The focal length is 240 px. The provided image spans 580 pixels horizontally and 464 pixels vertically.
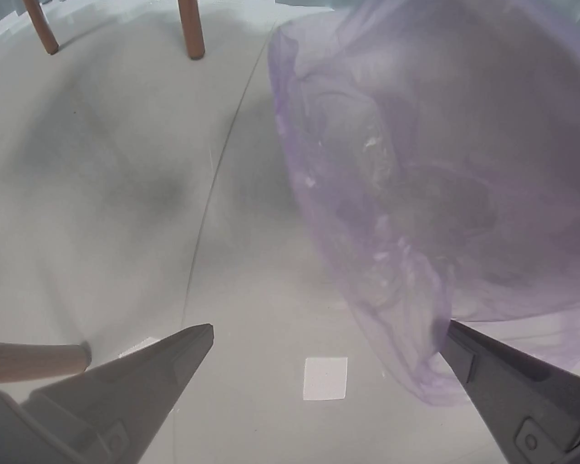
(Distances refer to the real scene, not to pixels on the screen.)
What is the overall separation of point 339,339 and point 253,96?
322mm

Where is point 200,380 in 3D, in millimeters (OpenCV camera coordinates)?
(-87, 141, 200)

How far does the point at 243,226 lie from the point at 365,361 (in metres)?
0.191

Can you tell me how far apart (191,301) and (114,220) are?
12.3cm

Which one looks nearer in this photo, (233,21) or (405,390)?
(405,390)

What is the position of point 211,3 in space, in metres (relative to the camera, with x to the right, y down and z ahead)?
(-0.185, -0.480, 0.359)

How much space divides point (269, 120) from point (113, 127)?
211 millimetres

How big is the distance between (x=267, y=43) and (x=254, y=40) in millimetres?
23

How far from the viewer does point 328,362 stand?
0.724 ft

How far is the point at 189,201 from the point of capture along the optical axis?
0.806 feet

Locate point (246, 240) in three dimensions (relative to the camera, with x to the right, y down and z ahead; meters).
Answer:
(-0.045, 0.009, 0.244)

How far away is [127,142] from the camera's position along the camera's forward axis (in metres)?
0.252

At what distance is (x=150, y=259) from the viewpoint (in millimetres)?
224

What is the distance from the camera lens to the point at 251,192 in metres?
0.259

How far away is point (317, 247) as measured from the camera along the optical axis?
9.96 inches

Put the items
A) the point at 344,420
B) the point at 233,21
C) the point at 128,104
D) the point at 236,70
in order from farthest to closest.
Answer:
the point at 233,21, the point at 236,70, the point at 128,104, the point at 344,420

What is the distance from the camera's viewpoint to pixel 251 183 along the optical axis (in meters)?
0.262

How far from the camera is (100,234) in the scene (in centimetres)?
22.1

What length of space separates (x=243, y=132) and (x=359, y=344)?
0.280 metres

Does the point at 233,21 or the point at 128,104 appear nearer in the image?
the point at 128,104

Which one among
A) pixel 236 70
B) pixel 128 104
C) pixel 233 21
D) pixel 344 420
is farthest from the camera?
pixel 233 21

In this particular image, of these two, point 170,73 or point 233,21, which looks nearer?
point 170,73

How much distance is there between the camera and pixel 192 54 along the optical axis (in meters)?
0.291
